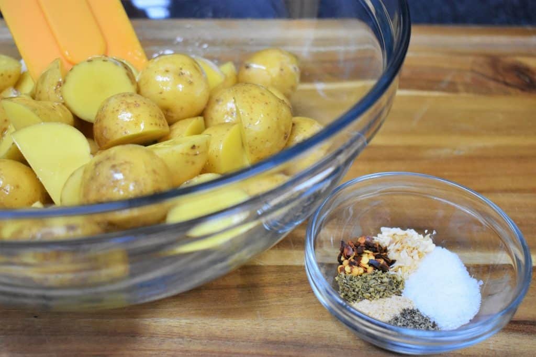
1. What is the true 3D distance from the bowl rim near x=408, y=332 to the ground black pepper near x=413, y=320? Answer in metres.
It comes to 0.021 metres.
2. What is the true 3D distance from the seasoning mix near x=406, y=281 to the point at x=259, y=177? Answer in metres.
It comes to 0.111 metres.
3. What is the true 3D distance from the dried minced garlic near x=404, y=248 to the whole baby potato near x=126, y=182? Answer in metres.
It comes to 0.137 metres.
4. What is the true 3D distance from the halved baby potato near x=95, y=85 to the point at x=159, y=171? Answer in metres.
It comes to 0.084 metres.
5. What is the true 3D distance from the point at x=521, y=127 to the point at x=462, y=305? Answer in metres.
It comes to 0.145 metres.
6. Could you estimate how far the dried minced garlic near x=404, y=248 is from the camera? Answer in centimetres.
Around 39.2 centimetres.
